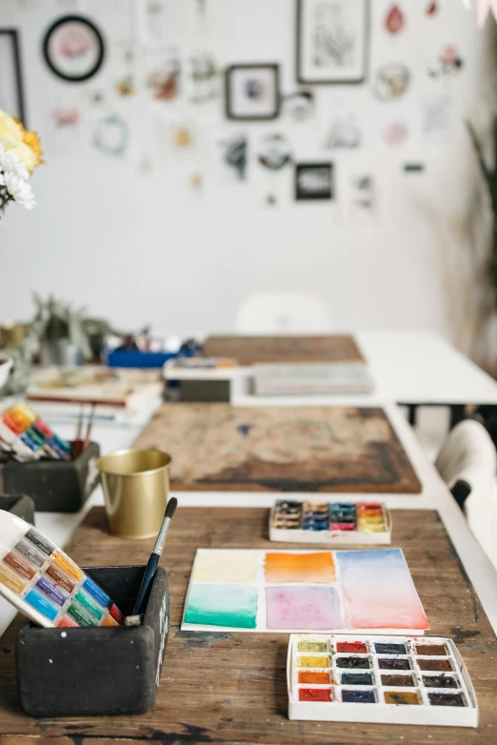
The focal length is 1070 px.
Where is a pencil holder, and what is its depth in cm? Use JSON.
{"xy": [97, 655], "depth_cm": 74.6}
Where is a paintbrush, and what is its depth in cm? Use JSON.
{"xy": [154, 556], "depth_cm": 81.3}
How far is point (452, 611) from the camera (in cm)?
85.9
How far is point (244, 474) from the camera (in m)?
1.142
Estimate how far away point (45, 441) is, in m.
1.118
